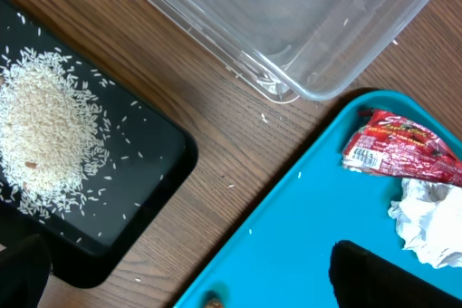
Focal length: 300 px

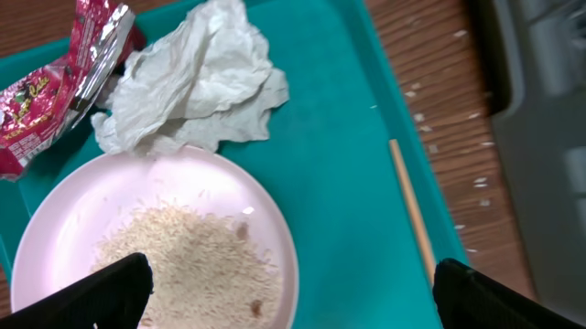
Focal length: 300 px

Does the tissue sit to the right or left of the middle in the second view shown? Left.
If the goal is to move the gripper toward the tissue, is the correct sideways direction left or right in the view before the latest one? Right.
